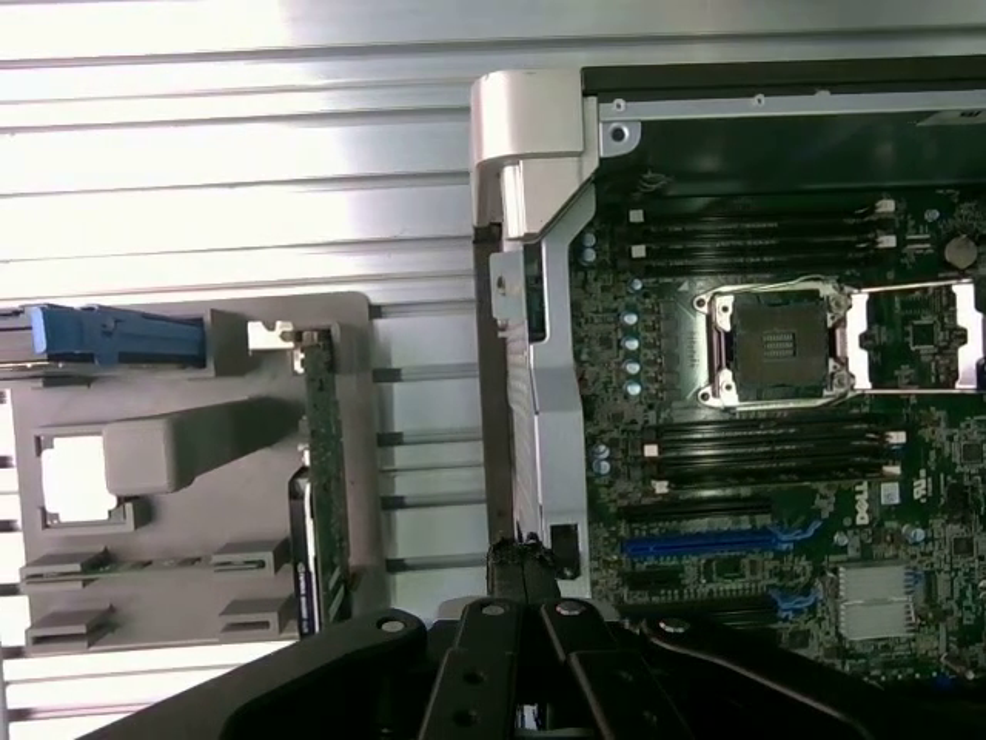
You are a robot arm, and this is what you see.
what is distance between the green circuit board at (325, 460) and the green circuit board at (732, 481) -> 0.237 m
